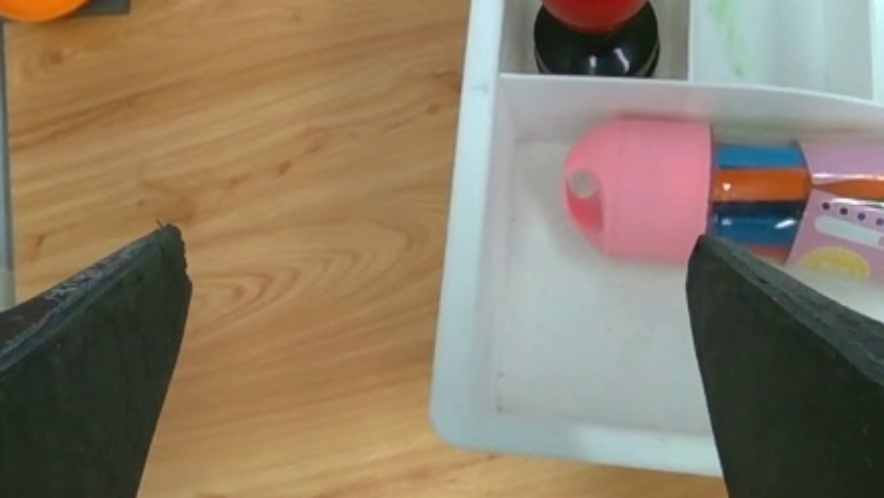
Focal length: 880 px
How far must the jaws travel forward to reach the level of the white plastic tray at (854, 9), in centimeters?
About 12.0 cm

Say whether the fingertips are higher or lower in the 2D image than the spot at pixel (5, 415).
Higher

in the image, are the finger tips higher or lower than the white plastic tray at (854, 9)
Lower

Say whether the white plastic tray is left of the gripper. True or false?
False

